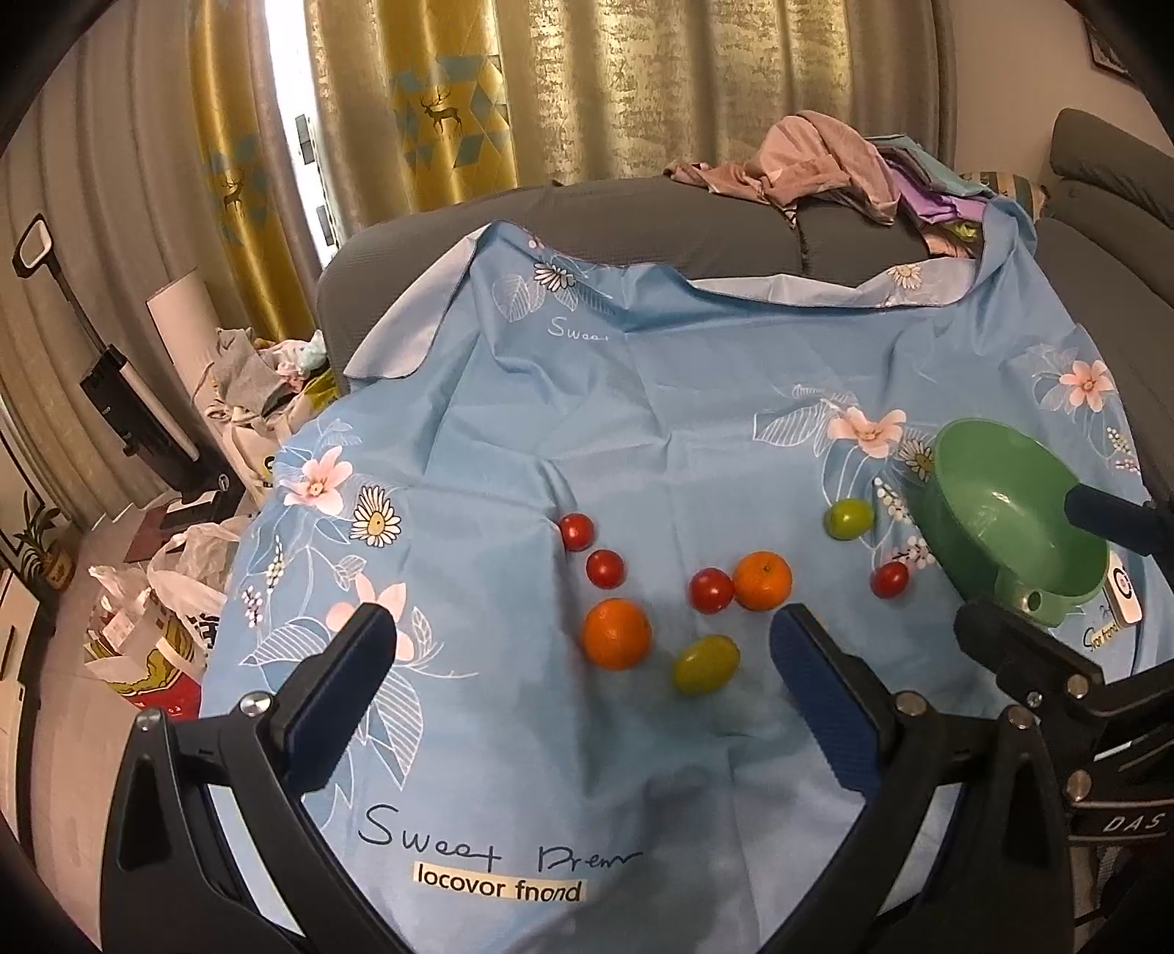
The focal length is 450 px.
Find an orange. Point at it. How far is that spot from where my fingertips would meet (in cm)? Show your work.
Where the fingertips would meet: pixel (587, 595), depth ~ 13.1 cm
Orange: pixel (617, 630), depth ~ 25.8 cm
Ahead = object depth - fingertip depth = 25.8 - 13.1 = 12.7 cm
Right of the fingertips ~ 1.8 cm
Down from the fingertips ~ 5.6 cm
Straight-line distance = sqrt(ahead**2 + right**2 + down**2) = sqrt(12.7**2 + 1.8**2 + 5.6**2) = 14.0 cm
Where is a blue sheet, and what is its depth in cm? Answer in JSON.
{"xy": [515, 796], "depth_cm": 21.1}
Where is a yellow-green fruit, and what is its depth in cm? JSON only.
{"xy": [706, 664], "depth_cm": 24.2}
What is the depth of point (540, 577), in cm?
30.2
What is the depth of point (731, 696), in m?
0.250
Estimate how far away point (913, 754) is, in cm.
4.8
